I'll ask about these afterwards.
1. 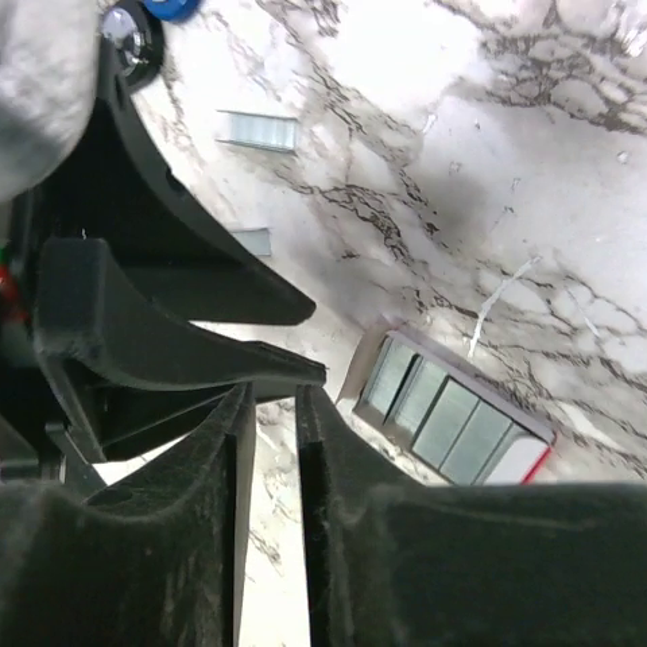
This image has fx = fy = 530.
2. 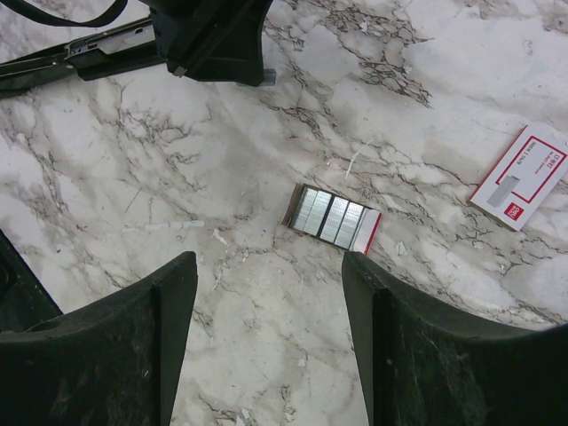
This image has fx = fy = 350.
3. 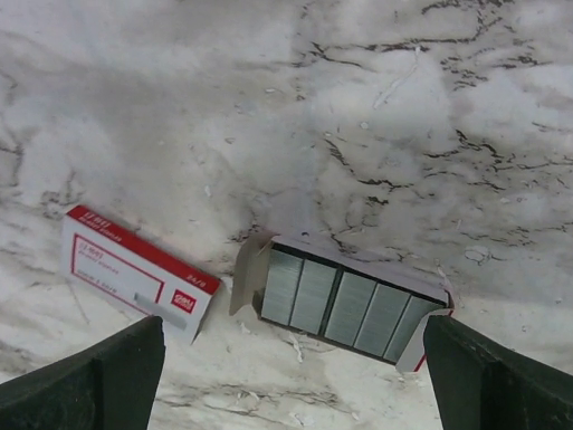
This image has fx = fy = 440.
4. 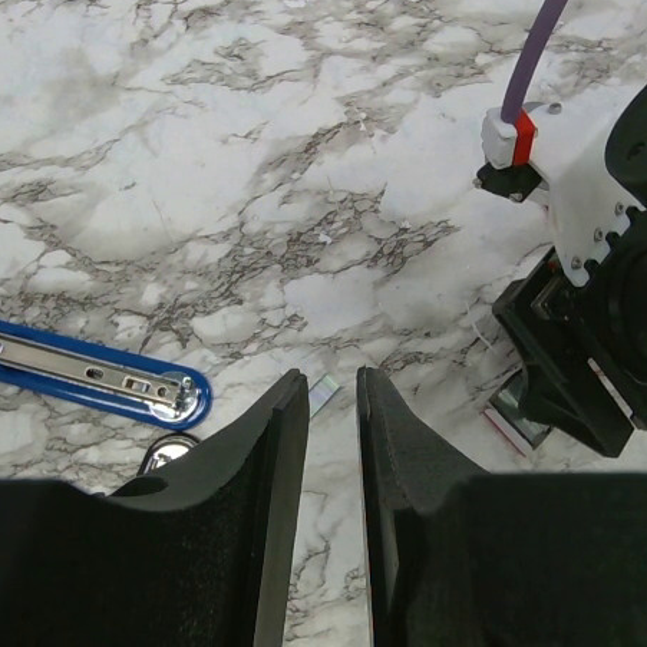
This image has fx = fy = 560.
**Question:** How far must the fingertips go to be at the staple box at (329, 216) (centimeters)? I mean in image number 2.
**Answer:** approx 14.2 cm

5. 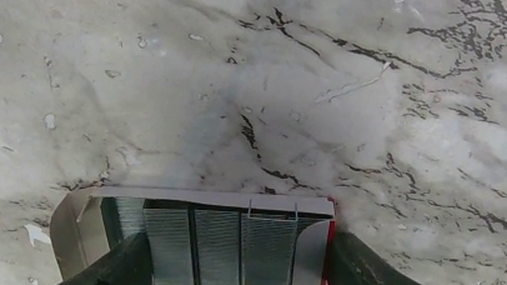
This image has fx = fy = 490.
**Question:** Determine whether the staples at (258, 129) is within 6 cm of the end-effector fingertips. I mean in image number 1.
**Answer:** nope

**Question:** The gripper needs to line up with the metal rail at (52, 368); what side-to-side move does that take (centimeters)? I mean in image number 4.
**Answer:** Estimate: 15.6 cm to the left.

